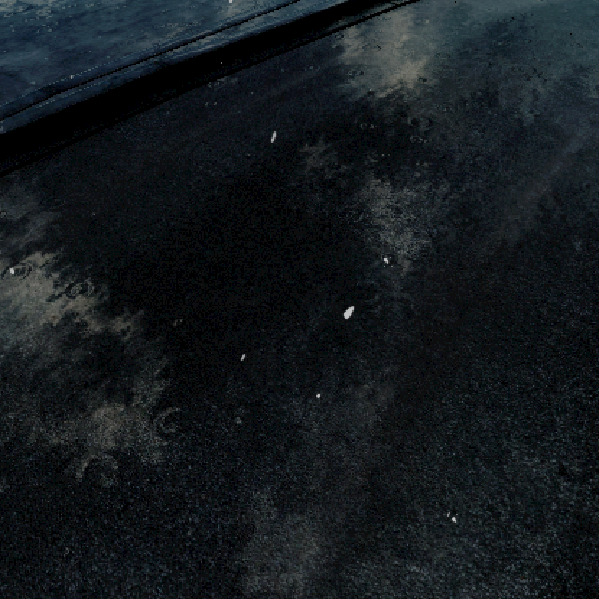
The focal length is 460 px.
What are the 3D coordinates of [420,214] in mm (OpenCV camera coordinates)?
(1198, -857, 4540)

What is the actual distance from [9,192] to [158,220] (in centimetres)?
187

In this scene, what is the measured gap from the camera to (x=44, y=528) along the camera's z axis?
9.24 ft

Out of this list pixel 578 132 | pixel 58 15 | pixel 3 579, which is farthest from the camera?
pixel 58 15

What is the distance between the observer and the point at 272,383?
11.1ft

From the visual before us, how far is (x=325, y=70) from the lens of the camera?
6.80 metres

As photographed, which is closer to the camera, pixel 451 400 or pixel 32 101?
pixel 451 400

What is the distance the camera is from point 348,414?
10.6 ft

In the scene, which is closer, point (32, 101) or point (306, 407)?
point (306, 407)

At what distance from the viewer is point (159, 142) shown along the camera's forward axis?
5560 millimetres

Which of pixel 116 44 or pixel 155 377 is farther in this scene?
pixel 116 44

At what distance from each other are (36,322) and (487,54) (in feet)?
23.9

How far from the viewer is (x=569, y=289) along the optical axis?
12.7 feet

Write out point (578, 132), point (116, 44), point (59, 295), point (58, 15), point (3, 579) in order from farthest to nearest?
point (58, 15) → point (116, 44) → point (578, 132) → point (59, 295) → point (3, 579)

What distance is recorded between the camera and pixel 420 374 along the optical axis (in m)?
3.41

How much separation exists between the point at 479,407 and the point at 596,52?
6771 mm

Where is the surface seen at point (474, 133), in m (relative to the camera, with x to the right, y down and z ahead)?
(2.12, -2.03, 5.49)

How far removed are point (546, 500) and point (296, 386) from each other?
1.64m

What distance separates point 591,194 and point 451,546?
12.4 ft

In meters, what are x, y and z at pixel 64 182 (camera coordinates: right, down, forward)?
(-2.67, -1.33, 5.06)

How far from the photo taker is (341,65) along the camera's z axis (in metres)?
6.89

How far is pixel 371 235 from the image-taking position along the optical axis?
4.36 metres

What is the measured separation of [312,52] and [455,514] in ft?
22.8
